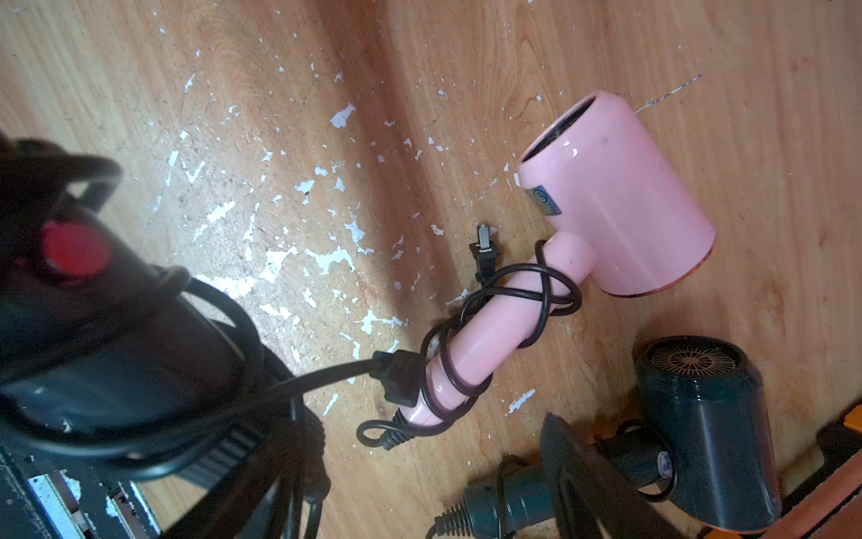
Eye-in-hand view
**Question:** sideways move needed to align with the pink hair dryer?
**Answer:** right: 12.8 cm

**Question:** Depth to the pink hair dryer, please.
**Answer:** 18.3 cm

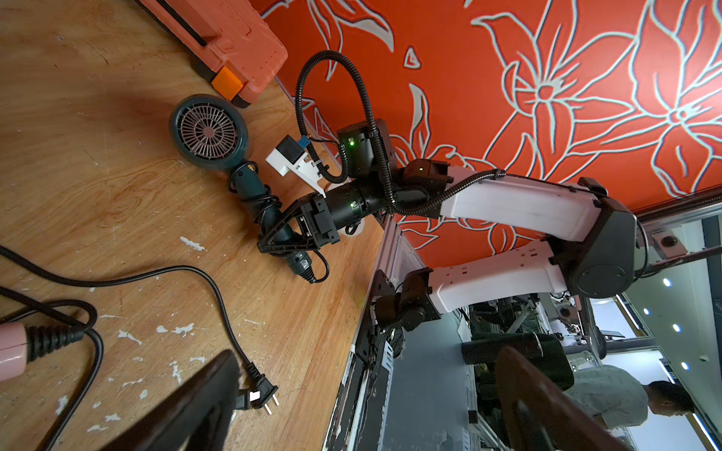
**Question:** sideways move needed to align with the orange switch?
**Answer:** left: 21.7 cm

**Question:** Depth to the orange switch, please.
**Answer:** 39.6 cm

